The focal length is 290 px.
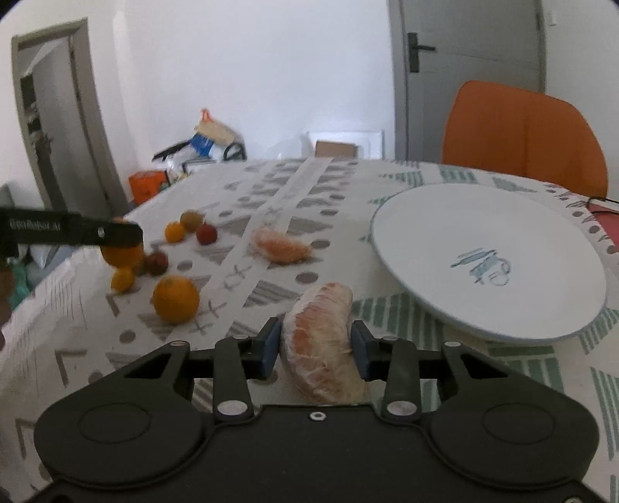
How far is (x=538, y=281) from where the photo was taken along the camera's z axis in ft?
0.620

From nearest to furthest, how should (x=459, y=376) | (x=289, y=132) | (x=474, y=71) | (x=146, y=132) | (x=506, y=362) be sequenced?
(x=459, y=376) < (x=506, y=362) < (x=474, y=71) < (x=289, y=132) < (x=146, y=132)

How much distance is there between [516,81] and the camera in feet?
3.533

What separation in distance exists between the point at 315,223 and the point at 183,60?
84.24 inches

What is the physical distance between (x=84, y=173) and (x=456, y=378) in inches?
127.48

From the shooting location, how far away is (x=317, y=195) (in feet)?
1.167

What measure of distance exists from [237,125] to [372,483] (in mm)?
2075

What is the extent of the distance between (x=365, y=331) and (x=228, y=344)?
52 mm

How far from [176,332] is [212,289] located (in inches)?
2.04

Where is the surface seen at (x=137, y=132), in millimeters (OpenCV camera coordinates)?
(-1627, -1117, 2055)

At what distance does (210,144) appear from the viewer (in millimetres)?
1694

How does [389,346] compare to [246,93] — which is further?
[246,93]

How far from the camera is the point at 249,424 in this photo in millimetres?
51

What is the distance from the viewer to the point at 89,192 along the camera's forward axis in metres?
2.217

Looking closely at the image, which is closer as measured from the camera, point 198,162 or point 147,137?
point 198,162

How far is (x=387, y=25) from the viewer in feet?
3.816

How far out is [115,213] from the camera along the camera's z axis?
2390mm

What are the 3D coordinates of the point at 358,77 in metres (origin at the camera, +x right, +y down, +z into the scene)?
(0.224, -1.008, 1.403)

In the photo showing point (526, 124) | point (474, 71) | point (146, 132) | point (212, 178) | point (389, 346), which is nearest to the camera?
point (389, 346)

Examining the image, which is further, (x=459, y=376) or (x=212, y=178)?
(x=212, y=178)

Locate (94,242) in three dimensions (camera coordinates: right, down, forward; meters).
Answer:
(-0.150, -0.009, 0.151)

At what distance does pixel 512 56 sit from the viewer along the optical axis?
1003 mm

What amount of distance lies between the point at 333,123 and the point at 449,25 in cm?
93.1
